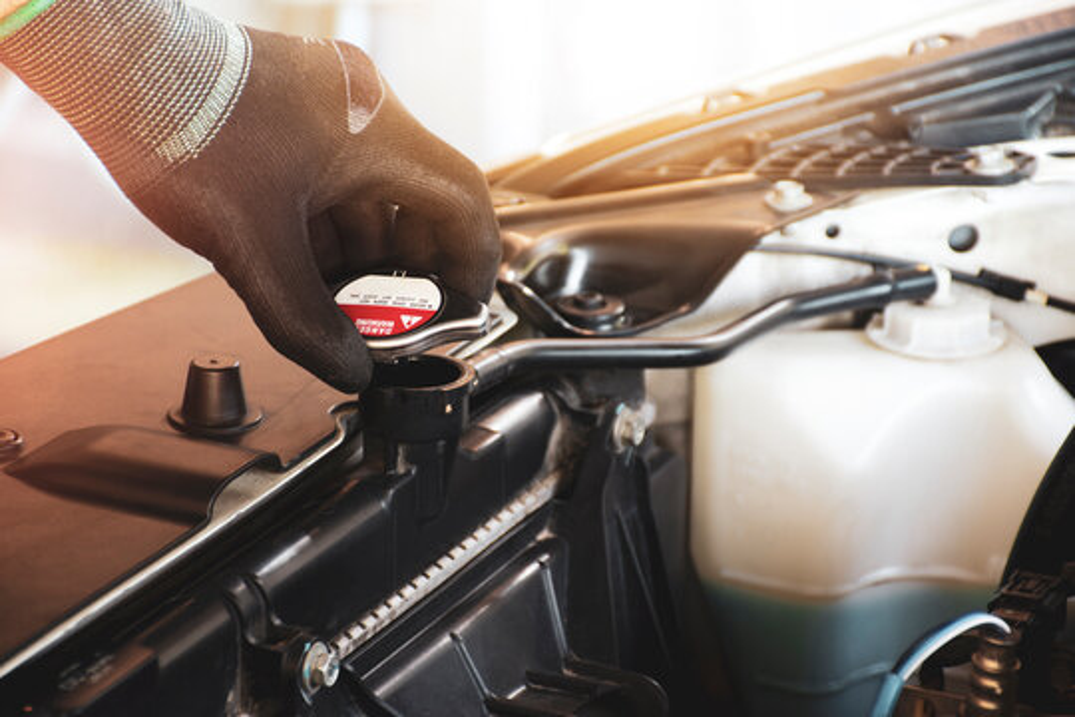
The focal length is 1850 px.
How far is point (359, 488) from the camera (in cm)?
69.4
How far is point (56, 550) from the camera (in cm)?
63.6
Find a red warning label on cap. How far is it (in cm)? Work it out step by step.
Position in the image: (389, 303)
Opposite edges: (341, 305), (442, 301)
Size in the image = √((442 - 341)² + (305 - 301)²) = 101 px
Physical size ≈ 4.2 cm
Depth = focal length · physical size / size in the image = 1850 · 4.2 / 101 = 76.9 cm
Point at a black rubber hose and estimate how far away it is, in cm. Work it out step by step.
Position in the image: (699, 345)
Opposite edges: (476, 377), (934, 285)
Size in the image = √((934 - 476)² + (377 - 285)²) = 467 px
Physical size ≈ 20.4 cm
Depth = focal length · physical size / size in the image = 1850 · 20.4 / 467 = 80.8 cm
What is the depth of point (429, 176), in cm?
76.5
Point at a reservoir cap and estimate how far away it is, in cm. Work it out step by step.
Position in the image: (409, 313)
Opposite edges: (337, 303), (486, 323)
Size in the image = √((486 - 337)² + (323 - 303)²) = 150 px
Physical size ≈ 6.2 cm
Depth = focal length · physical size / size in the image = 1850 · 6.2 / 150 = 76.5 cm
